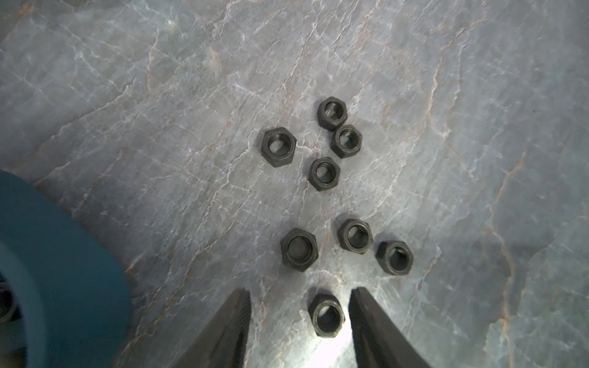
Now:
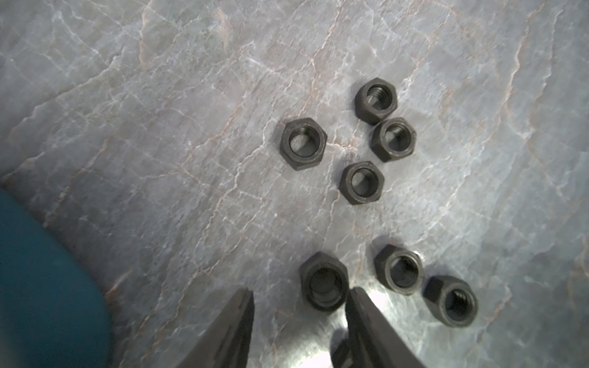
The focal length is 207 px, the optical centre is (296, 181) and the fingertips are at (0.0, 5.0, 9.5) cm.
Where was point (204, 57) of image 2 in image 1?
[199, 84]
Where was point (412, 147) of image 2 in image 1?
[359, 146]
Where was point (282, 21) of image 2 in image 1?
[260, 56]
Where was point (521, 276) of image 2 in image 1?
[447, 238]
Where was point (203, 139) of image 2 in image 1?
[200, 146]
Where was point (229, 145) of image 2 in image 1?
[222, 151]
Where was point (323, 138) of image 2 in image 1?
[293, 141]
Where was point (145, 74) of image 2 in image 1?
[152, 98]
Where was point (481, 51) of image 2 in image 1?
[409, 75]
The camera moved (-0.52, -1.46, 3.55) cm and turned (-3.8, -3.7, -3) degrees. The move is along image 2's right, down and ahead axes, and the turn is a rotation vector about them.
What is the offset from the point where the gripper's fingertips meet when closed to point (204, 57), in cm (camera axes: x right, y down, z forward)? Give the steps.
Match in image 1: (199, 84)
Lens distortion: small
With the camera's turn undone = (199, 84) rotated by (3.8, 3.7, 3) degrees = (217, 65)
Disparity in x = 217 - 204 = 13 px
Pixels from centre = 217 - 296 = -79 px
Depth = (focal length × move right - pixels from centre × move ahead) / disparity = (207 × (-0.52) - (-79) × 3.55) / 13 = (-107.64 - (-280.45)) / 13 = 172.81 / 13 = 13.3 cm
Right of the camera ≈ -5.9 cm
Down from the camera ≈ -7.5 cm
Offset = (right, down, depth) - fingertips = (-5.9, -7.5, 13.3) - (0.0, 5.0, 9.5) = (-5.9, -12.5, 3.8) cm
Between the fingers? no
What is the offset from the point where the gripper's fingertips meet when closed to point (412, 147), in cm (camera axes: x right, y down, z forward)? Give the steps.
Match in image 1: (359, 146)
Lens distortion: small
With the camera's turn undone = (359, 146) rotated by (3.8, 3.7, 3) degrees = (377, 135)
Disparity in x = 377 - 412 = -35 px
Pixels from centre = 377 - 296 = 81 px
Depth = (focal length × move right - pixels from centre × move ahead) / disparity = (207 × (-0.52) - 81 × 3.55) / (-35) = (-107.64 - 287.55) / (-35) = -395.19 / (-35) = 11.3 cm
Right of the camera ≈ 6.3 cm
Down from the camera ≈ -1.7 cm
Offset = (right, down, depth) - fingertips = (6.3, -1.7, 11.3) - (0.0, 5.0, 9.5) = (6.3, -6.7, 1.8) cm
Between the fingers? no
